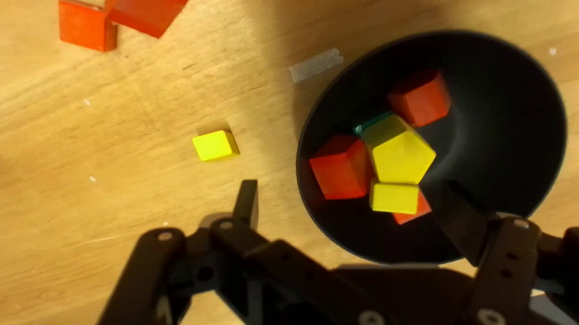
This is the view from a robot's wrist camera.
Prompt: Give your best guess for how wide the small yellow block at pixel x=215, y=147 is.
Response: 3.1 cm

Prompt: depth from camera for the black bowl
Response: 25.1 cm

